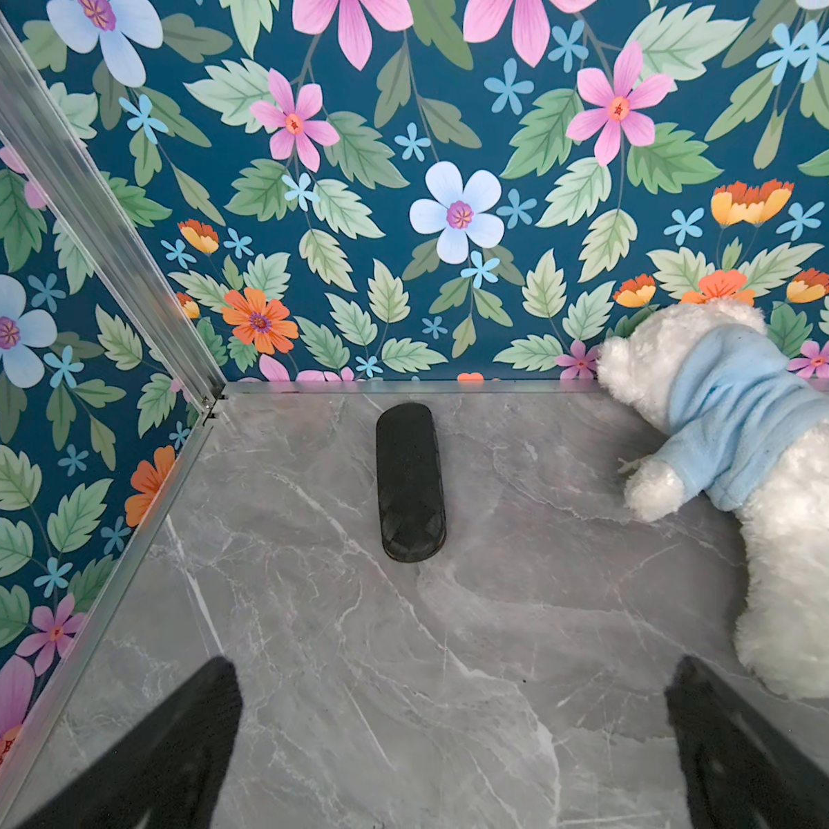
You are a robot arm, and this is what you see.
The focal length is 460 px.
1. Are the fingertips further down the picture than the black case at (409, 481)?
Yes.
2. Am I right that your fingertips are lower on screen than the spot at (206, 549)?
Yes.
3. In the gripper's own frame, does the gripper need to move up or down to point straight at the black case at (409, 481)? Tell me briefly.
The gripper should go down.
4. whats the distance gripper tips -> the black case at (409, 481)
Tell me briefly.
0.334 m in a straight line.
